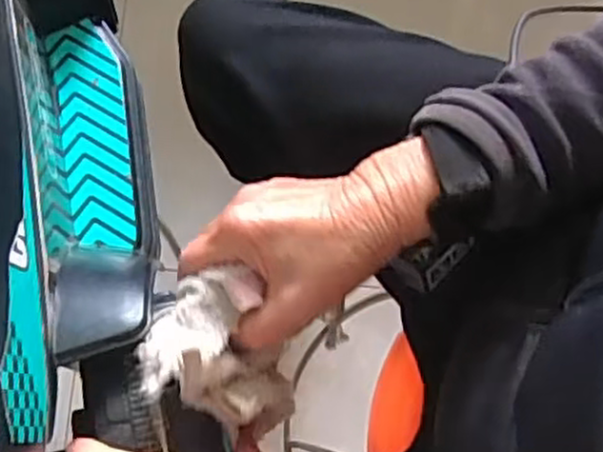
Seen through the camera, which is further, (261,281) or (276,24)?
(276,24)

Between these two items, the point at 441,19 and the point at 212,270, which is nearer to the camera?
the point at 212,270

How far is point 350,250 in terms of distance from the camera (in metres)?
0.362

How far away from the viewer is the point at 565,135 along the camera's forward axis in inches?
14.37

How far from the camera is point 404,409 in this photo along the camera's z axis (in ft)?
1.556

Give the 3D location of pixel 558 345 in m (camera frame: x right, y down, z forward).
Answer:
(0.115, 0.054, 0.343)

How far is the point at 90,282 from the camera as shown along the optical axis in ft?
1.372

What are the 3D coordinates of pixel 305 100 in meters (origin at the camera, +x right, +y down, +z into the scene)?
(0.002, -0.080, 0.473)

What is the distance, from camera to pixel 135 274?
1.426ft

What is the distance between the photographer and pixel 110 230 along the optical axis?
18.49 inches

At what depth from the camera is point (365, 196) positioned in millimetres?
371

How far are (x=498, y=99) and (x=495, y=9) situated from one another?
843 mm

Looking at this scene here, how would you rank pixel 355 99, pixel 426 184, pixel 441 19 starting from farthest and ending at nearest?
pixel 441 19, pixel 355 99, pixel 426 184

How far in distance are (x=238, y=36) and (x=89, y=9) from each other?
11.0 centimetres

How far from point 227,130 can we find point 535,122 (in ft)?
0.769

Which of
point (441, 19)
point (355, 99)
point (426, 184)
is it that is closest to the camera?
point (426, 184)

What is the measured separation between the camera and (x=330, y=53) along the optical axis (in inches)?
18.65

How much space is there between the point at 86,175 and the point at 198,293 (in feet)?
0.487

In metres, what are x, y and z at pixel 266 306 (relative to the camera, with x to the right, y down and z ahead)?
(-0.018, 0.040, 0.371)

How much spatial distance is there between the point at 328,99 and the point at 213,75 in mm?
94

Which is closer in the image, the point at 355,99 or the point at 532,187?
the point at 532,187

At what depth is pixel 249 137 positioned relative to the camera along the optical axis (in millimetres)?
516

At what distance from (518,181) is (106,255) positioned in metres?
0.241
